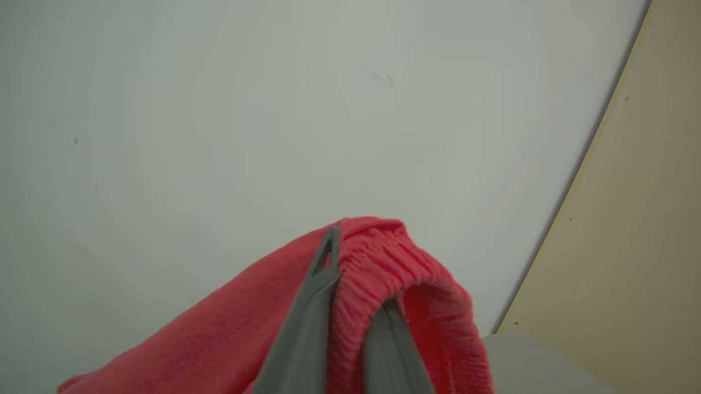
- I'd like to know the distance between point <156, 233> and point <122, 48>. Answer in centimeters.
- around 24.5 cm
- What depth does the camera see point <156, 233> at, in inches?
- around 15.5 in
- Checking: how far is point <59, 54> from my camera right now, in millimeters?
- around 286 mm
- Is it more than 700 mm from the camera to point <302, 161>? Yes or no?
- no
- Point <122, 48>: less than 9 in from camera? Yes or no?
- no
